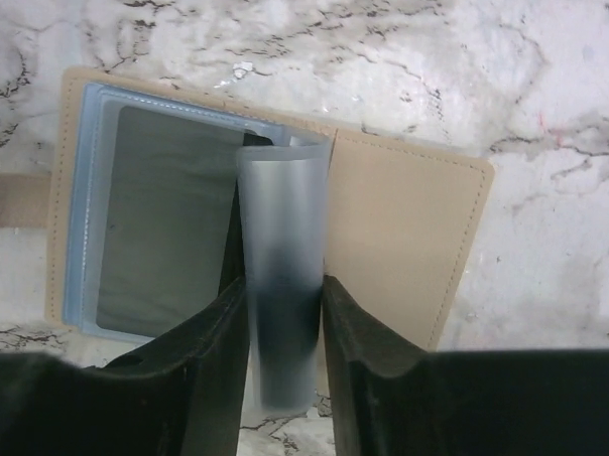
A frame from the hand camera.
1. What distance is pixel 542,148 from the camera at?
about 15.1 centimeters
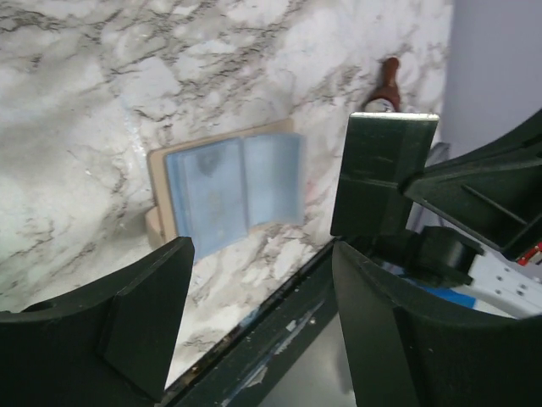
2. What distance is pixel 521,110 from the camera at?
about 57.7 centimeters
